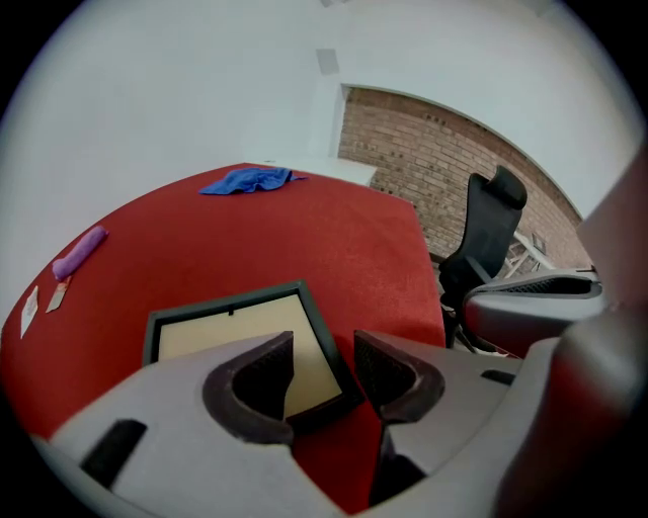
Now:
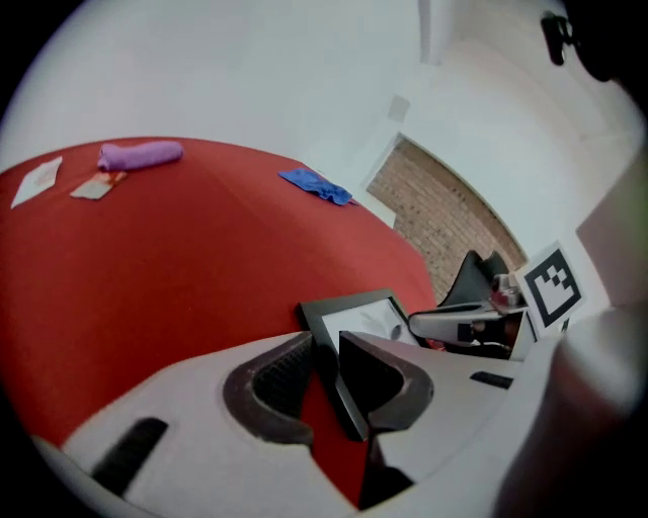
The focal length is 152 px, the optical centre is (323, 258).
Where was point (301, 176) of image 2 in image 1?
[228, 181]
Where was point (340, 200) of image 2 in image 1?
[275, 184]
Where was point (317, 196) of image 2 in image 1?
[243, 194]
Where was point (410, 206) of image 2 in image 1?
[390, 153]
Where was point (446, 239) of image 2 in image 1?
[442, 173]
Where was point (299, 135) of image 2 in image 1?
[226, 138]
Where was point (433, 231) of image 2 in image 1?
[426, 169]
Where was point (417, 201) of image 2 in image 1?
[395, 145]
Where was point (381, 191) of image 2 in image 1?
[353, 151]
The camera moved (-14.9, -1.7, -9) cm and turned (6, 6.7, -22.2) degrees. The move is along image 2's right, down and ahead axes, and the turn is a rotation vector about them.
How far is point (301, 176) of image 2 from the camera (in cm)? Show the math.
Match in image 1: (228, 181)
Lens distortion: too large to triangulate
Depth ≈ 46.3 cm
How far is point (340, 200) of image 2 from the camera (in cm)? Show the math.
Match in image 1: (275, 184)
Lens distortion: small
Without the rotation = (275, 184) rotated by (-6, -6.7, 22.2) degrees = (287, 185)
Disparity in x = 287 − 340 = -53 px
Pixels from centre = 287 − 323 = -36 px
Depth = (focal length × move right − pixels from centre × move ahead) / disparity = (152 × (-14.9) − (-36) × (-9)) / (-53) = (-2264.8 − 324) / (-53) = -2588.8 / (-53) = 48.8 cm
